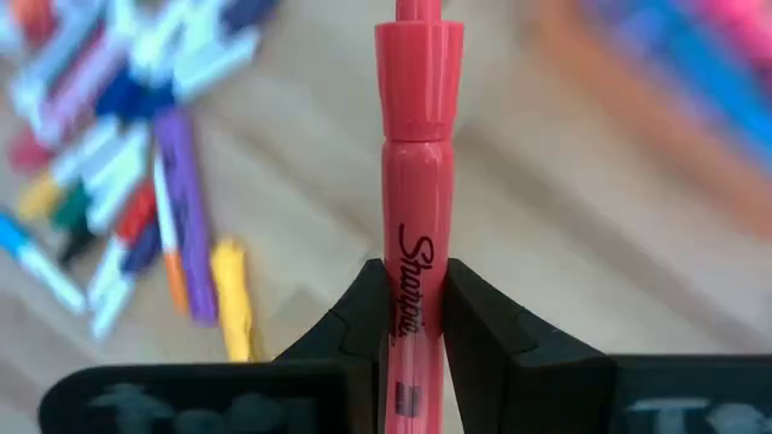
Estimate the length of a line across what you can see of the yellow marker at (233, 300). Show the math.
Physical size ≈ 1.9 cm
Endpoints: (218, 303), (249, 298)
Size in pixels = √((249 - 218)² + (303 - 298)²) = 31 px
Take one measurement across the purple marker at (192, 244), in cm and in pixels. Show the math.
Physical size ≈ 13.0 cm
Endpoints: (170, 109), (206, 324)
Size in pixels = √((206 - 170)² + (324 - 109)²) = 218 px
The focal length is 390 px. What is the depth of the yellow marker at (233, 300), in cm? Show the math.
Distance from the camera = focal length × physical size / size in pixels = 390 × 1.9 / 31 = 23.9 cm
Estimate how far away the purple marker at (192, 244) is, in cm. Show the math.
Distance from the camera = focal length × physical size / size in pixels = 390 × 13.0 / 218 = 23.3 cm
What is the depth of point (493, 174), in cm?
21.0
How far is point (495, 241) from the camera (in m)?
0.217
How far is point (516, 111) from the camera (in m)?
0.203
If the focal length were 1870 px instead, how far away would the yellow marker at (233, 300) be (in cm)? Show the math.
Distance from the camera = focal length × physical size / size in pixels = 1870 × 1.9 / 31 = 114.6 cm
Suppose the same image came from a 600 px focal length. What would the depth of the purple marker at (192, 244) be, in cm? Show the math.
Distance from the camera = focal length × physical size / size in pixels = 600 × 13.0 / 218 = 35.8 cm
